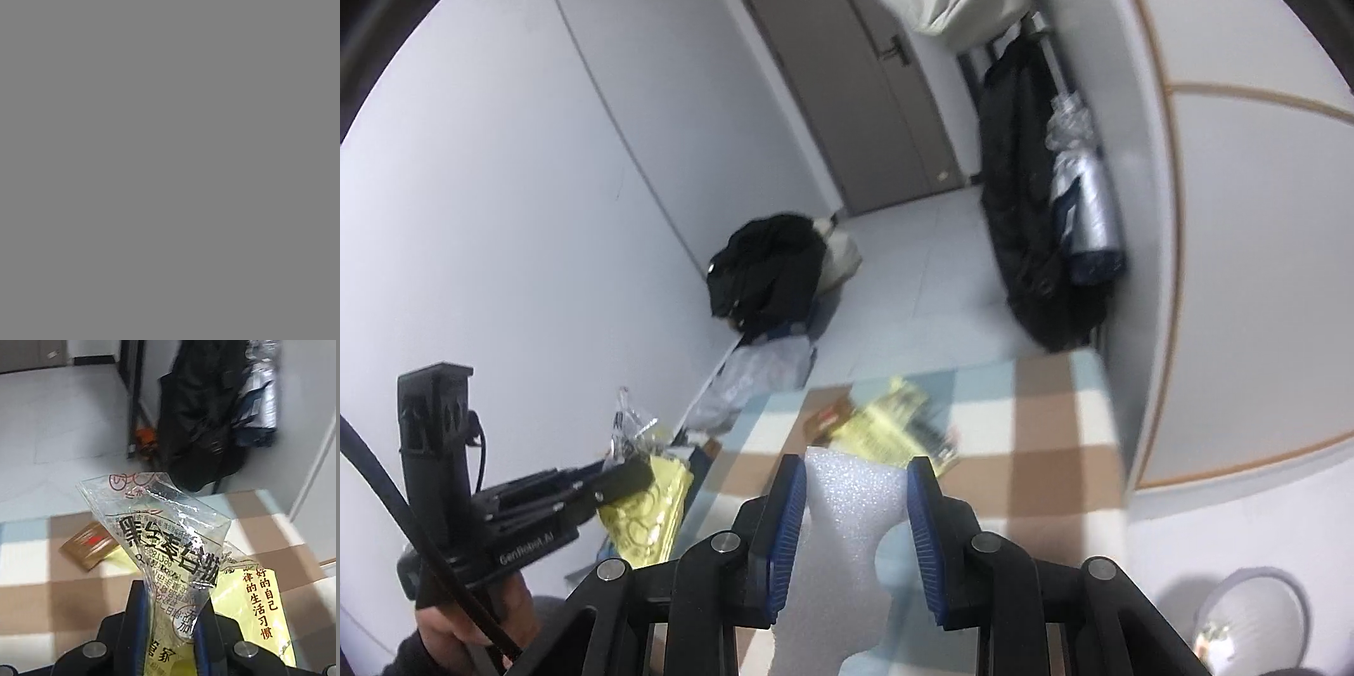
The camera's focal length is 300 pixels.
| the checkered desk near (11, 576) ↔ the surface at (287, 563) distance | 33.6 centimetres |
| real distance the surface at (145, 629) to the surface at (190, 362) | 50.5 centimetres |
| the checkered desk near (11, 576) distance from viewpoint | 30.2 centimetres |
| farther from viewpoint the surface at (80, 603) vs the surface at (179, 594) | the surface at (80, 603) |
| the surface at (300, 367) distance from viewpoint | 44.5 centimetres |
